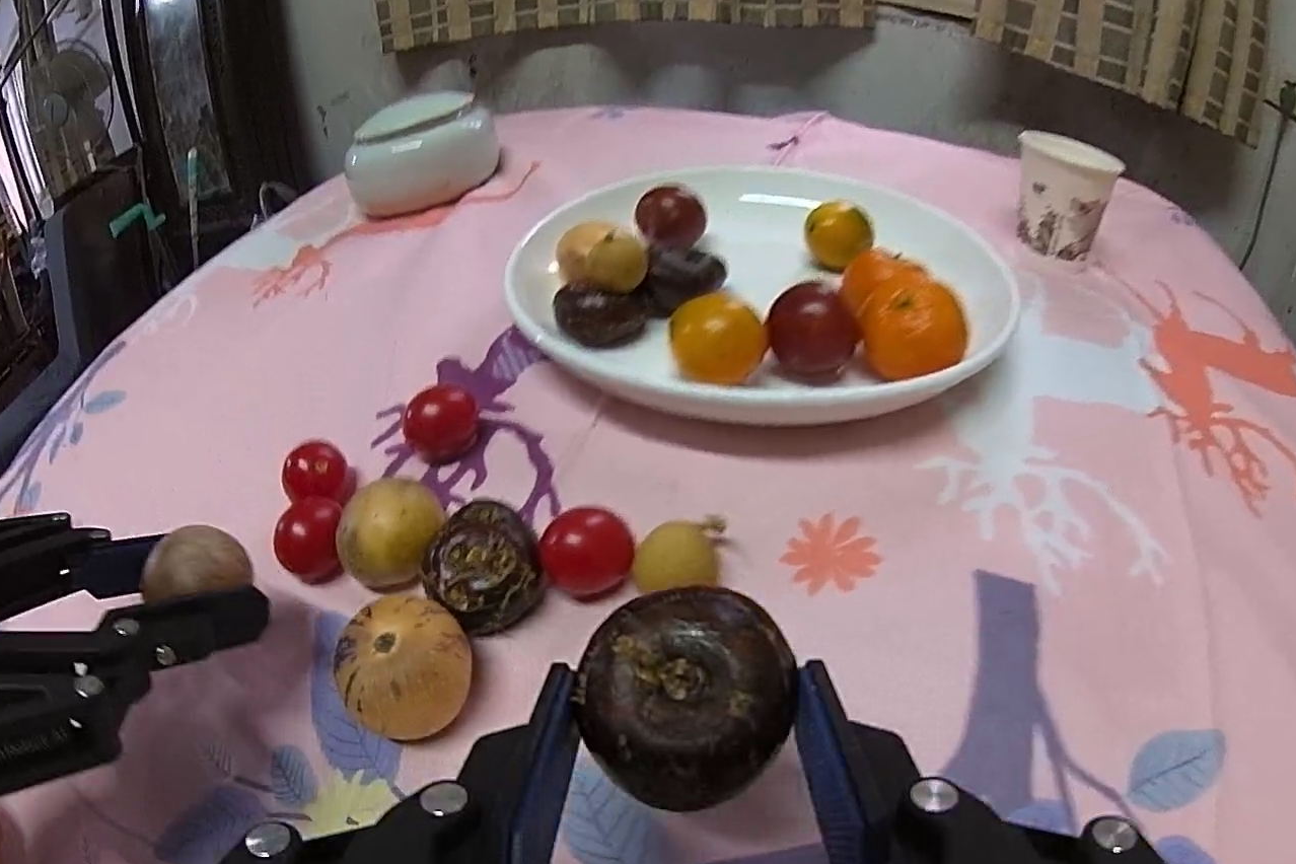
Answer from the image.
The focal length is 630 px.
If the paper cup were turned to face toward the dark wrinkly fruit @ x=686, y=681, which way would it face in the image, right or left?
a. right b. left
b. left
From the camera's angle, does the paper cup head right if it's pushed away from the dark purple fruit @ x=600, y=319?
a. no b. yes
b. yes
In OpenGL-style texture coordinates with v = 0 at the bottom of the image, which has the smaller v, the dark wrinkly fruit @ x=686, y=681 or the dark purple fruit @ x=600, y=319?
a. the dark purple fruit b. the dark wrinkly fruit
b. the dark wrinkly fruit
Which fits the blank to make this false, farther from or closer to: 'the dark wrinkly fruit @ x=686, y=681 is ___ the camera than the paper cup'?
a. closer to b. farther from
b. farther from
